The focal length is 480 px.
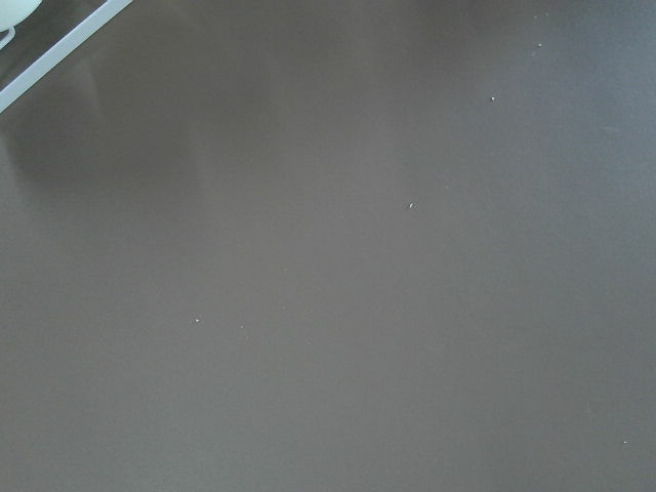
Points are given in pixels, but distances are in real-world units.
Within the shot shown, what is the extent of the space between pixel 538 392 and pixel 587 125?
18.2 centimetres

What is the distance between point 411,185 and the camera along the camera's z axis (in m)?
0.320

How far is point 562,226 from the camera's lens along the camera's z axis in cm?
32.0

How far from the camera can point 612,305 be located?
1.048ft

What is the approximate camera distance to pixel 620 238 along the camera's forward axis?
32.0cm

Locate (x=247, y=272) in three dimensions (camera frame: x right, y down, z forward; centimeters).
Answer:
(-5.4, 1.6, 32.0)

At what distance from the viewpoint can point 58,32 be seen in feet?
1.052

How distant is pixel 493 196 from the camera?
0.320 metres

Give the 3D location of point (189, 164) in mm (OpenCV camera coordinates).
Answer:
(-94, -57, 321)

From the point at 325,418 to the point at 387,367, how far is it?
5.4cm

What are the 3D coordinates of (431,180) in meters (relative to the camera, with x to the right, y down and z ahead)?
(0.069, -0.046, 0.320)

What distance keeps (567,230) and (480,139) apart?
0.084m

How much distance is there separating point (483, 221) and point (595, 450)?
17.1cm

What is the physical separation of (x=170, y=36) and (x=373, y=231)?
0.190 m

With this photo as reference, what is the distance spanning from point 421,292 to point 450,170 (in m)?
0.084

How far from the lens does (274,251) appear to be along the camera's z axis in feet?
1.050

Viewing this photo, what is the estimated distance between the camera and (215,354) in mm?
319

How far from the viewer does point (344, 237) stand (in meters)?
0.320
